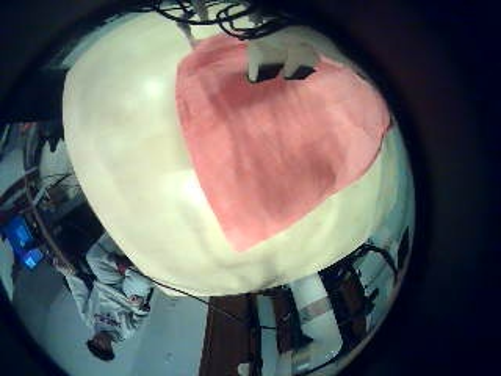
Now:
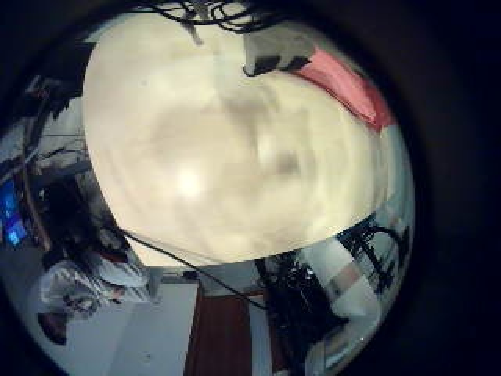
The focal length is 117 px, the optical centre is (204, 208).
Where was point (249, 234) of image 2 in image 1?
[237, 284]
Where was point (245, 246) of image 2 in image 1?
[235, 288]
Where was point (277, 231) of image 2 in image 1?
[258, 281]
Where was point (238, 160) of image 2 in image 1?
[224, 256]
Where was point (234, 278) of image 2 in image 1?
hidden
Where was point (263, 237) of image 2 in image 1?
[248, 284]
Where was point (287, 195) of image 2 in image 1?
[262, 267]
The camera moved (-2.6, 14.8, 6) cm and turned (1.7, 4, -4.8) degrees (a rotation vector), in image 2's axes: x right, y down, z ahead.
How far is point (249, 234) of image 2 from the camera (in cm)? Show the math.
Same point in image 1: (237, 284)
Lens distortion: too large to triangulate
Depth by eye ≈ 17.5 cm
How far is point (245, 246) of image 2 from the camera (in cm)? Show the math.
Same point in image 1: (235, 288)
Lens distortion: too large to triangulate
Depth by eye ≈ 18.8 cm
